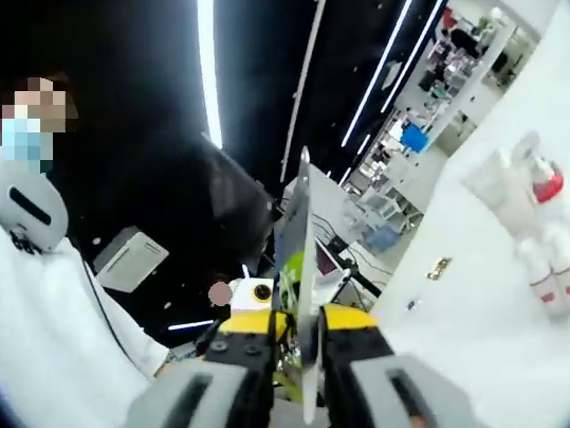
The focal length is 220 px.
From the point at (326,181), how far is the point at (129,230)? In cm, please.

It comes to 408 cm.

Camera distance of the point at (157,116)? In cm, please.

Roughly 171 cm.

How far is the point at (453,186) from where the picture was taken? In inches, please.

Roughly 26 in.

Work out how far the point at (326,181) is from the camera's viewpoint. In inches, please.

It's 196 in away.

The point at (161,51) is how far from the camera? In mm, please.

Around 1248 mm.

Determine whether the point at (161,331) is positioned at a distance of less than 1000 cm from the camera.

yes

